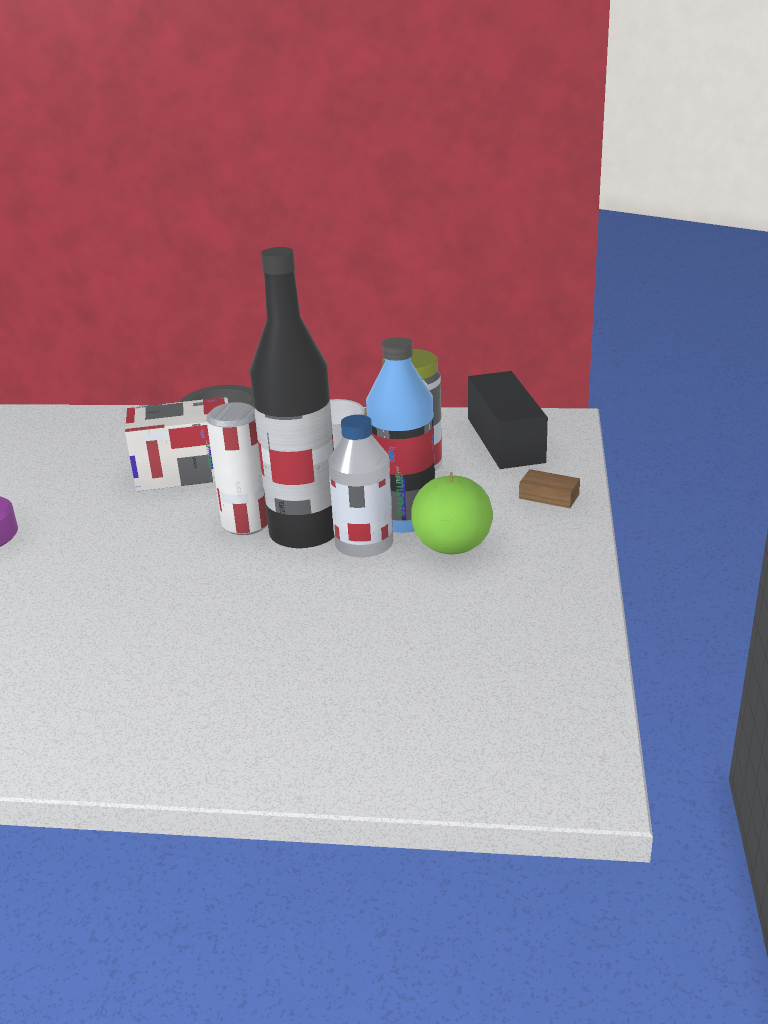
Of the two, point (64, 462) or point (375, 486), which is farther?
point (64, 462)

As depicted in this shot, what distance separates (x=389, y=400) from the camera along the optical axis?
106.5cm

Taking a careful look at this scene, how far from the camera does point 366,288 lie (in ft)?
5.556

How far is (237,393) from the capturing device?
136.1 centimetres

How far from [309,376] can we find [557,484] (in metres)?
0.310

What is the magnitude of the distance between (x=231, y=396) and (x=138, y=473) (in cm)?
19.3

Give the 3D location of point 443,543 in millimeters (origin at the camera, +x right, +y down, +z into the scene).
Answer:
(59, 31, 1059)

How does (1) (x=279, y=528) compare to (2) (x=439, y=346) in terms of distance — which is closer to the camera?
(1) (x=279, y=528)

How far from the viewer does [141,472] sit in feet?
4.027

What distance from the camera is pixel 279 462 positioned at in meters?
1.069

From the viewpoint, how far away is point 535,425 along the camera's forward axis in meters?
1.225

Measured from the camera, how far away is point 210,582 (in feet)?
3.507

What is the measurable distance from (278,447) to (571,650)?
345 mm

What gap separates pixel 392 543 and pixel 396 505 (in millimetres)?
40

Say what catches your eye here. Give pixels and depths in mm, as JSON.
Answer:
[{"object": "box", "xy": [507, 420], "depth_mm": 1218}]

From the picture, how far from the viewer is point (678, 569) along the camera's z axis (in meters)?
2.183

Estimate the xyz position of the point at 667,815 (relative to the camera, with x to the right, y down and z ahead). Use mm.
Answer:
(426, 456, 1618)

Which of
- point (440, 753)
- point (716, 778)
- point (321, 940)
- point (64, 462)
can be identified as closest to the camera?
point (440, 753)
